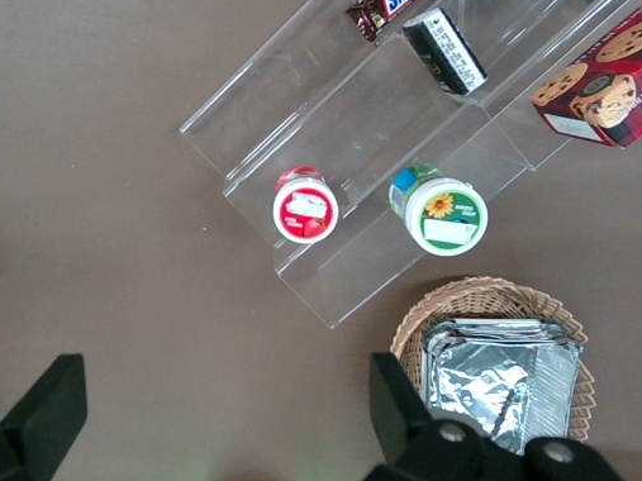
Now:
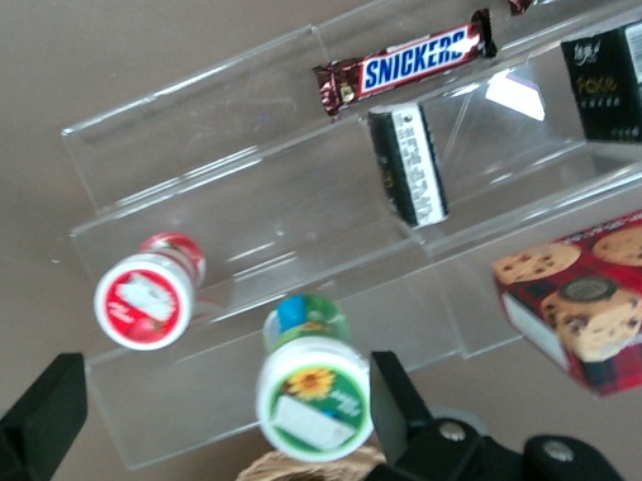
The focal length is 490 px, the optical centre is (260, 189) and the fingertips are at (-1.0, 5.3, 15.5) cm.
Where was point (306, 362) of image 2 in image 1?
[432, 194]
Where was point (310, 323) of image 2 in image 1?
[422, 178]
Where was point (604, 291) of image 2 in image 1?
[608, 80]
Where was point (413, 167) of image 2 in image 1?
[451, 53]
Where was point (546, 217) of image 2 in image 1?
[561, 50]
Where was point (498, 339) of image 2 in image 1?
[552, 150]
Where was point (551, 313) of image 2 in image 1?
[577, 108]
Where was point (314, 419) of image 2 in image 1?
[450, 226]
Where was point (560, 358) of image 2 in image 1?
[594, 136]
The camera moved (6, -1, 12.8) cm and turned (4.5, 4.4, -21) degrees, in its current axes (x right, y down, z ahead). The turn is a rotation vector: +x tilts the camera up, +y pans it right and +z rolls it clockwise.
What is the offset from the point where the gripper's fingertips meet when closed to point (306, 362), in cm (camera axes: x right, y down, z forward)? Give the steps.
In image 1: (432, 194)
Lens distortion: small
Without the rotation = (432, 194) rotated by (-4.5, -4.4, 21) degrees = (373, 285)
Disparity in y = 285 - 362 = -77 px
Pixels from centre = 285 - 189 = 96 px
Depth = (focal length × move down - pixels from centre × move ahead) / disparity = (490 × (-1) - 96 × 12.8) / (-77) = (-490 - 1228.8) / (-77) = -1718.8 / (-77) = 22.3 cm
Right of the camera = (x - centre x) × depth / focal length = (306 - 260) × 22.3 / 490 = 2.1 cm
Down from the camera = (y - centre y) × depth / focal length = (362 - 189) × 22.3 / 490 = 7.9 cm
Offset = (right, down, depth) - fingertips = (2.1, 7.9, 22.3) - (-1.0, 5.3, 15.5) = (3.1, 2.6, 6.8) cm
If I closed now, would that point be between the fingertips? no
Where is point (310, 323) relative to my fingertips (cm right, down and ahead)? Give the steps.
In image 1: (422, 178)
Lens distortion: small
Without the rotation = (422, 178) rotated by (-4.5, -4.4, 21) degrees = (369, 267)
Disparity in x = 369 - 310 = 59 px
Pixels from centre = 369 - 260 = 109 px
Depth = (focal length × move right - pixels from centre × move ahead) / disparity = (490 × 6 - 109 × 12.8) / 59 = (2940 - 1395.2) / 59 = 1544.8 / 59 = 26.2 cm
Right of the camera = (x - centre x) × depth / focal length = (310 - 260) × 26.2 / 490 = 2.7 cm
Down from the camera = (y - centre y) × depth / focal length = (323 - 189) × 26.2 / 490 = 7.2 cm
Offset = (right, down, depth) - fingertips = (2.7, 7.2, 26.2) - (-1.0, 5.3, 15.5) = (3.7, 1.9, 10.7) cm
If I closed now, would that point be between the fingertips? no
